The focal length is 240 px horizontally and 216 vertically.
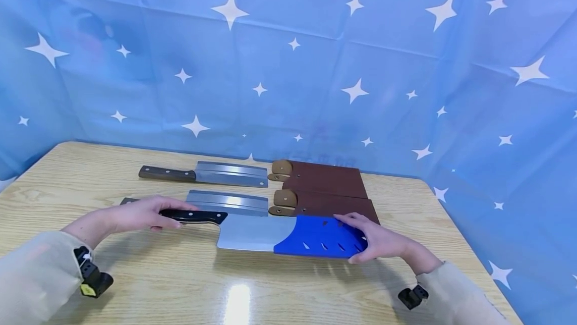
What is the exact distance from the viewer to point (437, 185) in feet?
2.265

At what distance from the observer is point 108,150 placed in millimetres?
584

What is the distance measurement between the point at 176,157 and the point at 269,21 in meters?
0.399

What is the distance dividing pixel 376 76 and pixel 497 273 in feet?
1.793

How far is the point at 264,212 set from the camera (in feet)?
1.707

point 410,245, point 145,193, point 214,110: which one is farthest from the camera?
point 214,110

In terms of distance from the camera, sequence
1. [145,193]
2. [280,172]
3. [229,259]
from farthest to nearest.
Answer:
[280,172], [145,193], [229,259]

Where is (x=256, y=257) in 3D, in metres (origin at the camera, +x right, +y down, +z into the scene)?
(-0.061, 0.200, 0.446)

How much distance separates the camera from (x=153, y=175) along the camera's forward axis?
0.527 meters

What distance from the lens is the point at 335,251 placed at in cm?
40.8

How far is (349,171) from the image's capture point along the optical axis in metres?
0.676

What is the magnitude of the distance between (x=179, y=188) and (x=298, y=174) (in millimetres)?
290

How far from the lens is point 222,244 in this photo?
0.381m

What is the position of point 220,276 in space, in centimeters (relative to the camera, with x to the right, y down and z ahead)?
(-11.7, 21.8, 40.5)

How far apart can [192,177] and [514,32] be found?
0.717 m

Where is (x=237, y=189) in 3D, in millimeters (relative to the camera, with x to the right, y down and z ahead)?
(-120, 71, 554)

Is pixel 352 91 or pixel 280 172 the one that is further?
pixel 280 172

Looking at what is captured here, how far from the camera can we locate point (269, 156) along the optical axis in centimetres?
65.4

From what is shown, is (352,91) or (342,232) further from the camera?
(352,91)

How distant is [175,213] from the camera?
410mm

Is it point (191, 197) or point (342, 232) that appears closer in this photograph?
point (342, 232)

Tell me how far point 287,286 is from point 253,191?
0.237 m

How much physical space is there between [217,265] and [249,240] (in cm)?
8.7
